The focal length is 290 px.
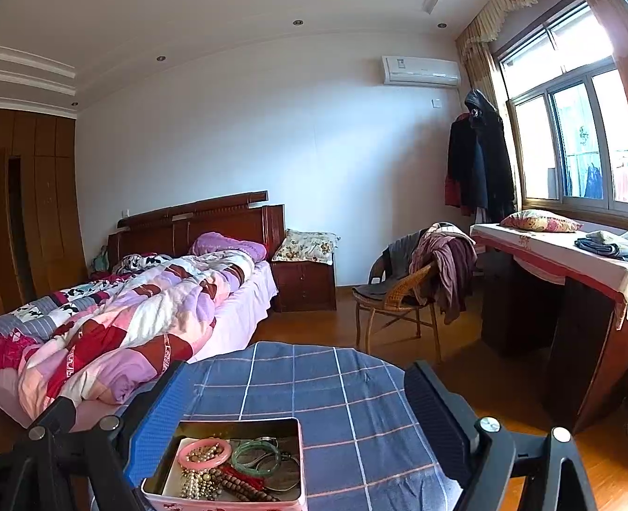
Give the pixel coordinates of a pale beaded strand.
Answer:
[199,481]

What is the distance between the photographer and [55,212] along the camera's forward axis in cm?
234.8

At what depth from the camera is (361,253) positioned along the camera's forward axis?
2676mm

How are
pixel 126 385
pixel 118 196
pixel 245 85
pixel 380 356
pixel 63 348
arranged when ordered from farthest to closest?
1. pixel 118 196
2. pixel 245 85
3. pixel 380 356
4. pixel 63 348
5. pixel 126 385

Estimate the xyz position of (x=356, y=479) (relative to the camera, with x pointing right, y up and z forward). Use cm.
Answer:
(5.8, -27.2, 27.3)

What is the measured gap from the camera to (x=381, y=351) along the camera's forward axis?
5.352 ft

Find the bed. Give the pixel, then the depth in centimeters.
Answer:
(116,326), 90.7 centimeters

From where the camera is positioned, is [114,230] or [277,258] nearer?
[277,258]

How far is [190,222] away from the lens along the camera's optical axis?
255.5 cm

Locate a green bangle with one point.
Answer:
(257,458)

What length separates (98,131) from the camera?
8.553ft

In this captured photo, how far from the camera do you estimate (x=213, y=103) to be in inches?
99.24

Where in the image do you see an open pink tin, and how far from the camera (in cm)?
[224,509], 20.7 cm

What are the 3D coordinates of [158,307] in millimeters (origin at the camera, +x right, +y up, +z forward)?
(-634, -203, 1043)

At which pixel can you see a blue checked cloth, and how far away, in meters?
[341,406], 0.430 meters

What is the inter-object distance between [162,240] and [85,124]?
2184 millimetres

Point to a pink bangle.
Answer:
(204, 453)

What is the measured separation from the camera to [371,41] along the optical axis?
2.32 m

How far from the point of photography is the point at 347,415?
405mm

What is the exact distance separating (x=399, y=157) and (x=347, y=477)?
263.9cm

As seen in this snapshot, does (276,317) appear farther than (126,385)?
Yes

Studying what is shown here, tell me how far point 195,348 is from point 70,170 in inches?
137.35

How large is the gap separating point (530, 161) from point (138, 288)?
10.748 feet
